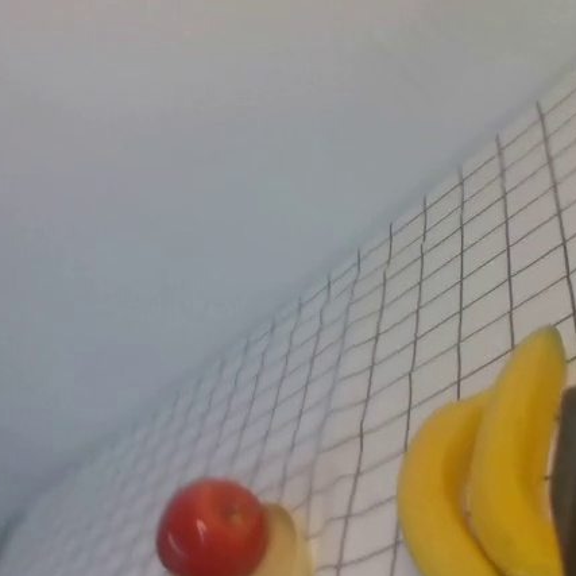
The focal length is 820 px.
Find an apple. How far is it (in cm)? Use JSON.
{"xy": [211, 536], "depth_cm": 57.6}
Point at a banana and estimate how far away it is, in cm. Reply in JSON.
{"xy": [453, 565], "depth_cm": 42.5}
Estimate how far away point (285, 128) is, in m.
0.82
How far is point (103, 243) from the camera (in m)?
0.91
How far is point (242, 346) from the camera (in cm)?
101.2
